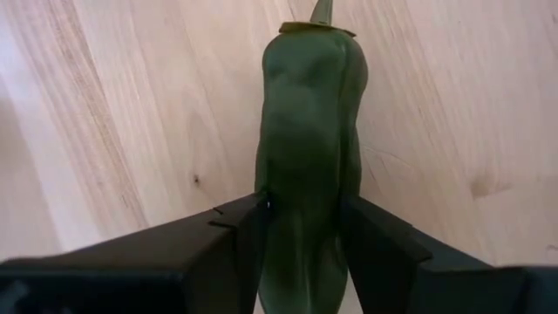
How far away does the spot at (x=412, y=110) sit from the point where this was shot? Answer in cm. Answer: 10.7 cm
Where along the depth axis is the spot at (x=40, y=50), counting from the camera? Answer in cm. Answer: 11.1 cm
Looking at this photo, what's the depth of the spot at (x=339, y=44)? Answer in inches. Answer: 3.6 in
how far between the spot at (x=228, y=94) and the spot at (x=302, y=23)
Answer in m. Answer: 0.037 m
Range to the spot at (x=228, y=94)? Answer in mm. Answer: 109 mm
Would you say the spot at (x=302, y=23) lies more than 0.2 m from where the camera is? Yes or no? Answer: no
